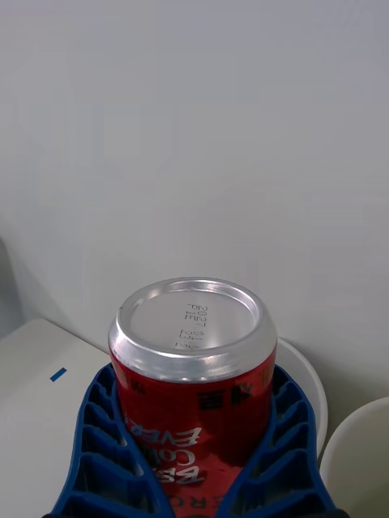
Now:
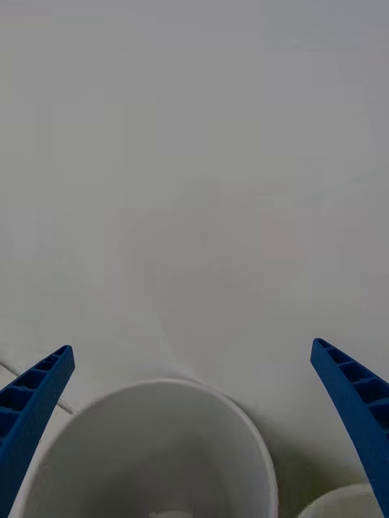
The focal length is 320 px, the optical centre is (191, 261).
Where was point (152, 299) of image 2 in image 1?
[203, 256]
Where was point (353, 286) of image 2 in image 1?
[372, 216]
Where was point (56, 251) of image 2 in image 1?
[116, 228]
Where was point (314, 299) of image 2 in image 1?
[341, 233]
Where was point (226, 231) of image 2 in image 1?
[259, 186]
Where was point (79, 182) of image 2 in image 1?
[131, 164]
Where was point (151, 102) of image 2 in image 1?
[185, 86]
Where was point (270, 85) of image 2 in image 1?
[282, 55]
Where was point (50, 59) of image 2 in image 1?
[98, 64]
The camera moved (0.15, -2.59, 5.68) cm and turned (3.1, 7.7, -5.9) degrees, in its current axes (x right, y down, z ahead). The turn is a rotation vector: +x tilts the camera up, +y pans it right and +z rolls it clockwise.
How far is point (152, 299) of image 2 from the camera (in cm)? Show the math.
Match in image 1: (203, 256)
Lens distortion: small
Without the rotation = (203, 256) rotated by (-3.1, -7.7, 5.9) degrees = (160, 272)
Parallax in y = 272 - 299 = -27 px
Pixels from centre = 272 - 261 = 11 px
Depth = (focal length × move down - pixels from centre × move ahead) / parallax = (320 × (-2.59) - 11 × 5.68) / (-27) = (-828.8 - 62.48) / (-27) = -891.28 / (-27) = 33.0 cm
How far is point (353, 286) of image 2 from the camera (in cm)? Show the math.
Match in image 1: (372, 216)
Lens distortion: small
Without the rotation = (372, 216) rotated by (-3.1, -7.7, 5.9) degrees = (321, 251)
Parallax in y = 251 - 286 = -35 px
Pixels from centre = 251 - 261 = -10 px
Depth = (focal length × move down - pixels from centre × move ahead) / parallax = (320 × (-2.59) - (-10) × 5.68) / (-35) = (-828.8 - (-56.8)) / (-35) = -772 / (-35) = 22.1 cm
